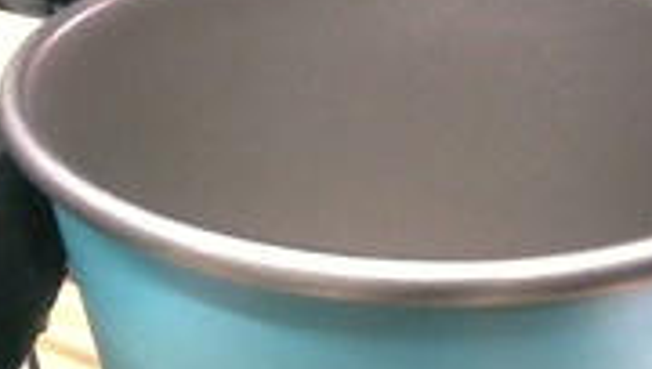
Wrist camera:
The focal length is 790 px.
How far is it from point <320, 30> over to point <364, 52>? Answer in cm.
0.8 cm
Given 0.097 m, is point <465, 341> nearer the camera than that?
yes
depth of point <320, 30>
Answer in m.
0.117 m
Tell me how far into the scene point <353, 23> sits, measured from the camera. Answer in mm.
118 mm
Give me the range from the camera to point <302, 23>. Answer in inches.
4.6 in
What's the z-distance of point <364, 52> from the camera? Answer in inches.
4.7 in
